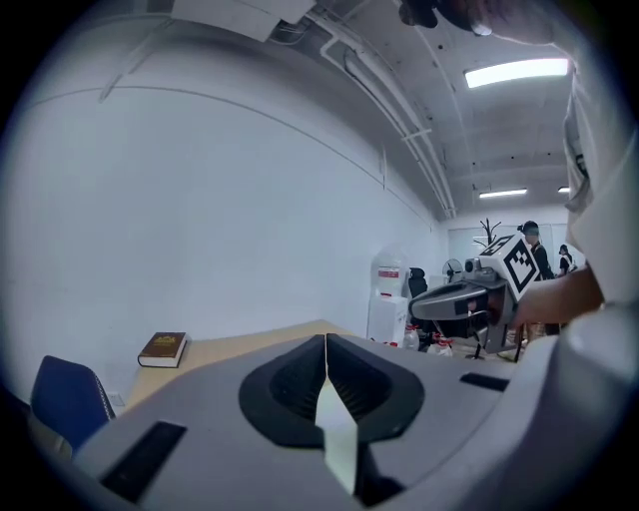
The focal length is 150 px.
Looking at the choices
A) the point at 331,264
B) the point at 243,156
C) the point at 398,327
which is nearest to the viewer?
the point at 243,156

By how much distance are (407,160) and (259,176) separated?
293.7 cm

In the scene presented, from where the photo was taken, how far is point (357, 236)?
130.6 cm

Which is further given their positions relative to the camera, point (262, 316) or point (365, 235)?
point (365, 235)

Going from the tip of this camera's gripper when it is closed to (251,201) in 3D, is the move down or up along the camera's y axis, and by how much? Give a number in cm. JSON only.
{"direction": "up", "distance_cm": 36.0}

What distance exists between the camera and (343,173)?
120.9 cm

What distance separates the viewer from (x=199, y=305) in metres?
0.581

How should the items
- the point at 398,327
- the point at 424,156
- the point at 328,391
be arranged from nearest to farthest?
the point at 328,391 < the point at 398,327 < the point at 424,156

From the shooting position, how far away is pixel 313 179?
1.000 meters

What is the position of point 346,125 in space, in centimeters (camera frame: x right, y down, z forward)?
(26.9, -139.6, 127.1)

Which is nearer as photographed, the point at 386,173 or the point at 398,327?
the point at 398,327

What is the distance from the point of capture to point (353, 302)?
1.269 meters

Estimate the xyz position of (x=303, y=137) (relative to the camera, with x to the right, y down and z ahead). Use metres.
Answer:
(-0.137, -0.900, 0.942)

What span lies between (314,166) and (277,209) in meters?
0.471

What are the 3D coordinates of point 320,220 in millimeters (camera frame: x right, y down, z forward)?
(-3, -266, 1045)

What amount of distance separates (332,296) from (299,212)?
2.161 feet

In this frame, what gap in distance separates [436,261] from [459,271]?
2.274ft

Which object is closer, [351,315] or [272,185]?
[272,185]

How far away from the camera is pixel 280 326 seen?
0.841 metres

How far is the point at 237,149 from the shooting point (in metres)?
0.672

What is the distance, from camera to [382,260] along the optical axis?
136.2 cm

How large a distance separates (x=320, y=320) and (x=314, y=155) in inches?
47.94

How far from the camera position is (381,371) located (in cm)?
6.1

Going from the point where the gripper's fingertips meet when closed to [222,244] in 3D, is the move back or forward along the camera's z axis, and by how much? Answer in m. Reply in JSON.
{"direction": "forward", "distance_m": 0.548}

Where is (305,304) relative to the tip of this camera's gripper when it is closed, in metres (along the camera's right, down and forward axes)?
(-0.115, 0.258, 0.847)

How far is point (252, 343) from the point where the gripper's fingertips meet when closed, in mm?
722

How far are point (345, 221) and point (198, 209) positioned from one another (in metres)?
1.011
